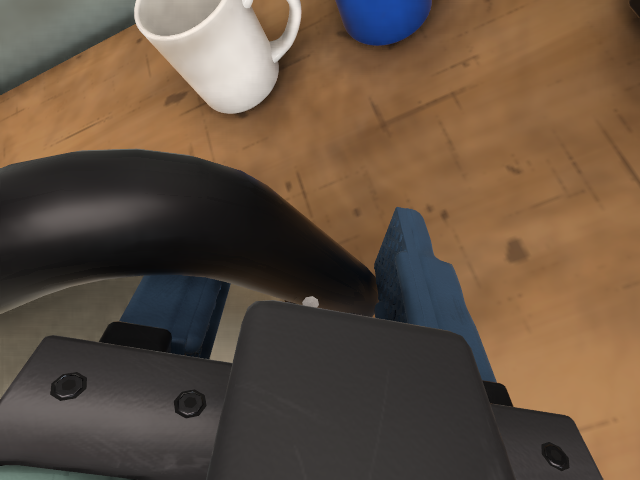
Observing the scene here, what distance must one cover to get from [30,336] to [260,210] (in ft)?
0.228

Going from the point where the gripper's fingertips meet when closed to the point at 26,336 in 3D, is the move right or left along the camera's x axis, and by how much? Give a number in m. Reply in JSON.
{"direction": "left", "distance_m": 0.069}

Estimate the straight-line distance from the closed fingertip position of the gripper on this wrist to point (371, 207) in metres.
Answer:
0.163

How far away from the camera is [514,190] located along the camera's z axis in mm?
289

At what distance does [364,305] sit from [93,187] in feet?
0.346

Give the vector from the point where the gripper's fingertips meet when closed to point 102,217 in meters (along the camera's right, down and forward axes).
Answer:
(-0.033, 0.003, -0.090)

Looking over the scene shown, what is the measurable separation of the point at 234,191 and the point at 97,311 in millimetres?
71

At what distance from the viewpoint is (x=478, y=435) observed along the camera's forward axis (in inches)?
1.82

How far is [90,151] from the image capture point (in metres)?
0.074

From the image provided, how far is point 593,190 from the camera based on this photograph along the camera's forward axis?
0.275m

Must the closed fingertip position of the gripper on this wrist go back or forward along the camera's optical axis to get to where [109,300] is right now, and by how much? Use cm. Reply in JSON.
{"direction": "back", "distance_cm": 3.0}

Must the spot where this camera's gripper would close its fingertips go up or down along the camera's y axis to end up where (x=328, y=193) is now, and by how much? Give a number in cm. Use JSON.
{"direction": "up", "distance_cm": 2.9}

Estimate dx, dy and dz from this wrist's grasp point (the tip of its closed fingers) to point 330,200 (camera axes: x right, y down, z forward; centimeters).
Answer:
(1.0, -2.4, 16.8)

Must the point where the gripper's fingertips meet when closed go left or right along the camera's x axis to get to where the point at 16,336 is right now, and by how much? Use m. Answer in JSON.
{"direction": "left", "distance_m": 0.070}

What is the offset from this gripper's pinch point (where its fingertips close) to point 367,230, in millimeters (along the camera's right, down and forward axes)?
(37, 0, 152)

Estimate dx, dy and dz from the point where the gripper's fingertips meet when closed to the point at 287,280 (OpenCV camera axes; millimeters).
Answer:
(-6, 16, -56)

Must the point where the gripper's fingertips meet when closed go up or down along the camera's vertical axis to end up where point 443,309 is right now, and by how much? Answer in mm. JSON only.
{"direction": "down", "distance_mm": 25}

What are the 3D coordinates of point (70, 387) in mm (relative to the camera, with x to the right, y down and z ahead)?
(-37, 22, 63)

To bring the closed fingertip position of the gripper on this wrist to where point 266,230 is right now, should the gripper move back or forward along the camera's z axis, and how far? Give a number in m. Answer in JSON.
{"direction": "back", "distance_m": 0.072}

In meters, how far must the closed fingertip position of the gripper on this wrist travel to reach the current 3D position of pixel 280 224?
0.068
